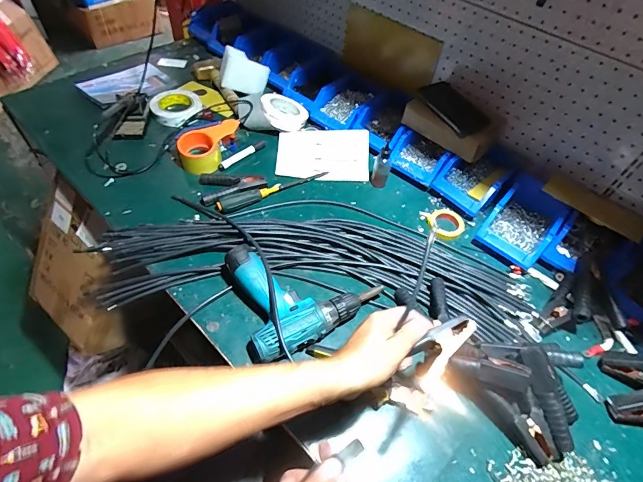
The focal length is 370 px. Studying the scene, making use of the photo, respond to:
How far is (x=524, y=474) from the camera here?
0.494 meters

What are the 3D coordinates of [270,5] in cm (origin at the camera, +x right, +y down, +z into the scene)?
(-14.5, -66.3, 102.9)

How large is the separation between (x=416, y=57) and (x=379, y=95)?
0.285 meters

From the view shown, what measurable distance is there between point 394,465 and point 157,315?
2.085 ft

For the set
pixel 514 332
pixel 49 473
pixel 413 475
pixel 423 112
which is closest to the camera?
pixel 49 473

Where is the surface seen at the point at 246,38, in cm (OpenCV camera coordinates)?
(-20.8, -56.0, 101.1)

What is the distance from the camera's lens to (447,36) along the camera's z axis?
793 millimetres

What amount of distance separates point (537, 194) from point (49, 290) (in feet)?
3.873

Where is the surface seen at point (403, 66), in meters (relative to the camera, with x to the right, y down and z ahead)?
(0.257, -0.547, 1.146)

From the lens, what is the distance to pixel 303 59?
1.044m

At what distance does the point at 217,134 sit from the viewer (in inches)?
31.59

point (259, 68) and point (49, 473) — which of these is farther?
point (259, 68)

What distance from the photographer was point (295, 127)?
89.2cm

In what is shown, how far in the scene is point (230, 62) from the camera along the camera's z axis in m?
0.926

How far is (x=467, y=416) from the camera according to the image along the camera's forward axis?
53.9 cm

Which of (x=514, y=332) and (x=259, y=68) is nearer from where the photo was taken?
(x=514, y=332)

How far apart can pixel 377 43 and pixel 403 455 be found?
1.092 m

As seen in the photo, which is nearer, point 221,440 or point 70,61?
point 221,440

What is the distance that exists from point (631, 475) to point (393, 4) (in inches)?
37.99

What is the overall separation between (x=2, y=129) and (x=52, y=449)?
1.975 m

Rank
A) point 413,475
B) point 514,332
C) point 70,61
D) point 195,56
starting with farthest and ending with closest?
point 70,61
point 195,56
point 514,332
point 413,475

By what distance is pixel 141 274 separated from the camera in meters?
0.641

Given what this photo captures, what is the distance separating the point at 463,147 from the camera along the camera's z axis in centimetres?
74.8
